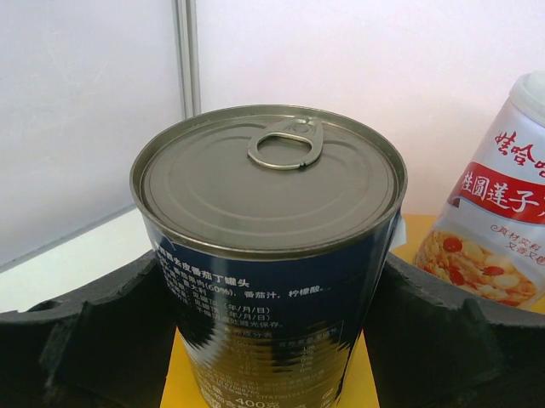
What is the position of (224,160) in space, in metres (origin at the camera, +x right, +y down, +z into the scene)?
(-0.014, -0.012, 0.093)

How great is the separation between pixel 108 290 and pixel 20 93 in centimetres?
57.6

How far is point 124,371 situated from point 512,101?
6.77 inches

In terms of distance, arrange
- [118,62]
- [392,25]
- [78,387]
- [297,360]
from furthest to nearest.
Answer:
[118,62] > [392,25] > [297,360] > [78,387]

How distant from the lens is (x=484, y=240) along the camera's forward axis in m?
0.156

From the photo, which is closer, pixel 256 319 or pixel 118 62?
pixel 256 319

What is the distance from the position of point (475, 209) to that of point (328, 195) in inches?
4.44

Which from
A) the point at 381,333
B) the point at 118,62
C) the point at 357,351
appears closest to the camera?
the point at 381,333

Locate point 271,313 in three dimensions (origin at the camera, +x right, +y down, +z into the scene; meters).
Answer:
(-0.001, 0.025, 0.076)

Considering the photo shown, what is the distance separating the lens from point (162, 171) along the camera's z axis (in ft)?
0.295

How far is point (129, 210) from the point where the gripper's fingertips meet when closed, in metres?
0.652

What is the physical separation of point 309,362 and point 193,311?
36 mm

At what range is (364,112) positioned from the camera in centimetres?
46.3

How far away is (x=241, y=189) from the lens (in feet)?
0.270

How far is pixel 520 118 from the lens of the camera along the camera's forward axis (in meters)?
0.132

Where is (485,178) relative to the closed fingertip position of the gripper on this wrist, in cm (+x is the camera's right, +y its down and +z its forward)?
(9.7, -2.9, 0.0)

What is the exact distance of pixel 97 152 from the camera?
2.125ft

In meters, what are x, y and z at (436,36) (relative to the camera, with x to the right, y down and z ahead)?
(0.176, -0.184, 0.360)

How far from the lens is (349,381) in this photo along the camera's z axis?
0.517 feet

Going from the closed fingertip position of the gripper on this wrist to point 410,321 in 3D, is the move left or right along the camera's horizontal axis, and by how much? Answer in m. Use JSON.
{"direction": "right", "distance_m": 0.038}

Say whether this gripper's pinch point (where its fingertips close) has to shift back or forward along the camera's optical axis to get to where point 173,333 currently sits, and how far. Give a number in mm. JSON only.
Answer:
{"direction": "back", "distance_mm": 25}

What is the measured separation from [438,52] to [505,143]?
0.920 ft

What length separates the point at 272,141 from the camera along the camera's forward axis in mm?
102

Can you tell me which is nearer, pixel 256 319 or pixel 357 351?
pixel 256 319

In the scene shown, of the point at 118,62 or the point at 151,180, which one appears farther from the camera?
the point at 118,62

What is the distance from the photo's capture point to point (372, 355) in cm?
12.1

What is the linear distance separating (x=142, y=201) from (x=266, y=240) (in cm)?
3.3
